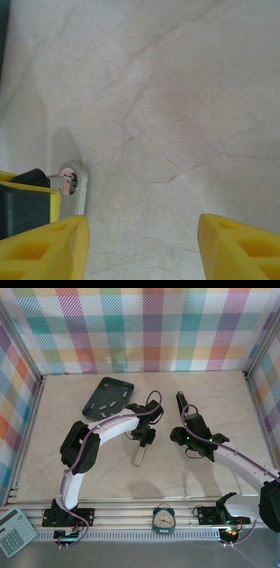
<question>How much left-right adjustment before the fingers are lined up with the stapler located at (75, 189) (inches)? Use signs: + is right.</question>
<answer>-2.6</answer>
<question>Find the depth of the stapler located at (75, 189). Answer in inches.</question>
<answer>9.2</answer>
